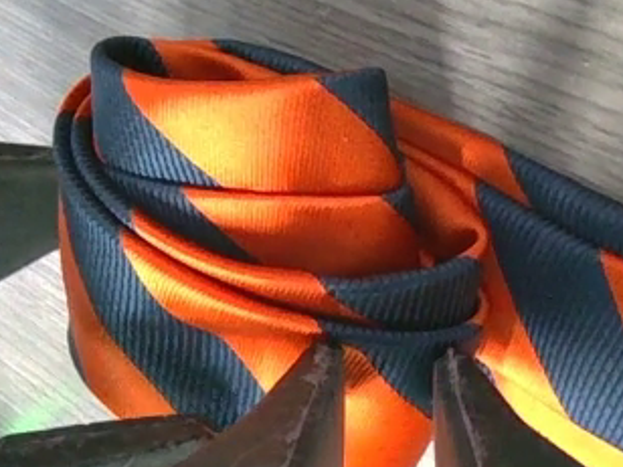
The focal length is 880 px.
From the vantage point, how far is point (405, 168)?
142mm

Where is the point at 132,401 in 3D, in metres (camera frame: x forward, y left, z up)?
(0.157, 0.031, -0.030)

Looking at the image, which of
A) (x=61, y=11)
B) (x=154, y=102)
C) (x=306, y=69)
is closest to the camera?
(x=154, y=102)

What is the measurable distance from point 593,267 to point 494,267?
17 millimetres

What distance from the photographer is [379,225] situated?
0.446 ft

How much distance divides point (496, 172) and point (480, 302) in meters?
0.02

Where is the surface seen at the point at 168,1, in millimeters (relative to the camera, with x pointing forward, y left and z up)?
(182, 28, 47)

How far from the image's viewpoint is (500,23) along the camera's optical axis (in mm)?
134

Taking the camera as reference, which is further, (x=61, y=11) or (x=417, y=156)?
(x=61, y=11)

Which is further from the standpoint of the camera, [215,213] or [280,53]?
[280,53]

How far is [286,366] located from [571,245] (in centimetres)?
5.0

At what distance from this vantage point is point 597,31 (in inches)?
4.86

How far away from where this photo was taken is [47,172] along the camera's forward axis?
18.6 cm

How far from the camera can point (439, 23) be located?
0.14 metres

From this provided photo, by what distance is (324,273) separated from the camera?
5.40 inches

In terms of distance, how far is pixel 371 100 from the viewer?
133 millimetres

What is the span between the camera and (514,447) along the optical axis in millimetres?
94

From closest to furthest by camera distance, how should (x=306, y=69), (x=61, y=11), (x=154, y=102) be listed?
(x=154, y=102)
(x=306, y=69)
(x=61, y=11)

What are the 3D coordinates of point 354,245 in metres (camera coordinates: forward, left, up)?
(0.136, -0.007, -0.002)

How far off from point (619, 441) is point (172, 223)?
0.08 m

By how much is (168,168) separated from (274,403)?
42mm

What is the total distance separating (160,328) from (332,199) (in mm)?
37

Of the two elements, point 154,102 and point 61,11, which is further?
point 61,11
